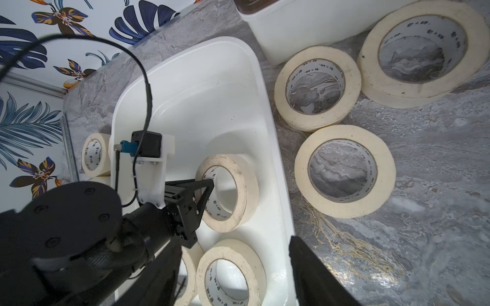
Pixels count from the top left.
1. How big is the sideways gap from the hand to the roll at (317,89), and which way? No need to be exact.
Right 132 mm
2. Figure out if the end effector must move up or down in its own image frame to point at the roll at (317,89).
Up
3. lateral offset of the bolt at (51,242) from the gripper fingers? No need to be exact.
Left 135 mm
4. The roll at (317,89): how far in front of the fingers, along the direction the hand points? No need to be exact.
236 mm
5. If the gripper moves 30 mm in the direction it points, is it still short of the bolt at (51,242), or not?
No
